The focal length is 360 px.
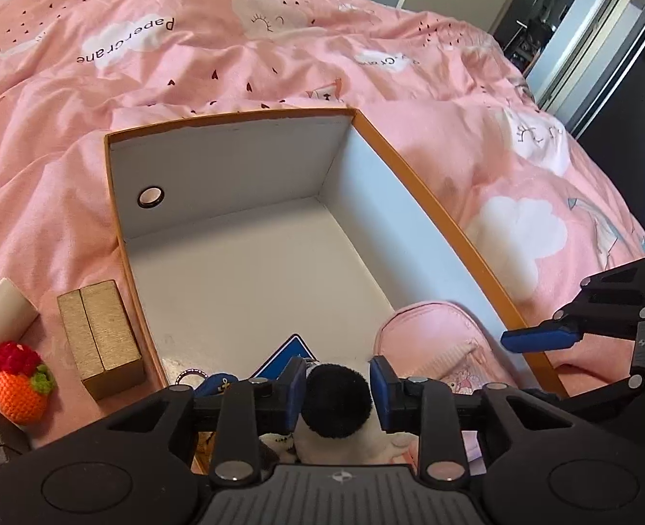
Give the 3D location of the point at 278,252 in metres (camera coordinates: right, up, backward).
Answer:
(-0.041, 0.009, -0.331)

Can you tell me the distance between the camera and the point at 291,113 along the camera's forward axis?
0.899 feet

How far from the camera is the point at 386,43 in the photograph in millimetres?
790

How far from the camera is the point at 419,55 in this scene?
738 millimetres

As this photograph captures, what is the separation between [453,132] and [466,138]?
1.8 centimetres

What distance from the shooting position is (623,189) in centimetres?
133.8

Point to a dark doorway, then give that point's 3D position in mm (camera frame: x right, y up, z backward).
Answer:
(556,14), at (3020, 3359, -3143)

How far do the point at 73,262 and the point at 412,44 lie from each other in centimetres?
95.9

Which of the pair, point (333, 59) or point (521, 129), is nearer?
point (521, 129)

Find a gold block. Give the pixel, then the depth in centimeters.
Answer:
(98, 338), 18.4 centimeters

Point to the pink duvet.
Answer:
(243, 42)

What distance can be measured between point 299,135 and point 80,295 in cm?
21.4

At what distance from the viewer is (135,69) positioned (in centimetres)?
42.2

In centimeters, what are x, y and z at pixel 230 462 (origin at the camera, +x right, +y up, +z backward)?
(-1.9, -3.9, -6.1)

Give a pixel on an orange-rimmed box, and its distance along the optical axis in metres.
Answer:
(437, 207), 0.260 metres

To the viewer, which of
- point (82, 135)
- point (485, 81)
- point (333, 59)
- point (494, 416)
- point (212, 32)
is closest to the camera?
point (494, 416)

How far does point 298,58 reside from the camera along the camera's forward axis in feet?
1.79

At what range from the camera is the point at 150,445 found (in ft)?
0.20

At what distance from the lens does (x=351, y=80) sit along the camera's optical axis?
0.56m

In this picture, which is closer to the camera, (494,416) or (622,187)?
(494,416)

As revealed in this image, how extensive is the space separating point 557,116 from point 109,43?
6.938ft
